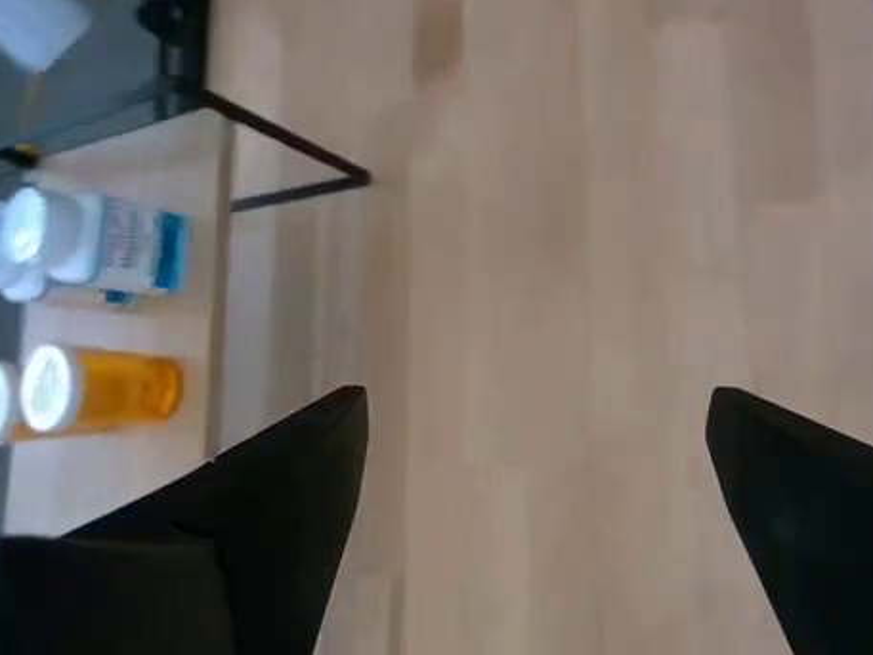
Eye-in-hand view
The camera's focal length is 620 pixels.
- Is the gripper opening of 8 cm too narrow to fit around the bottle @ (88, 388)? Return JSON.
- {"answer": false}
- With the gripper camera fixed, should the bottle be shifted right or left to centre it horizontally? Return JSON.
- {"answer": "right"}
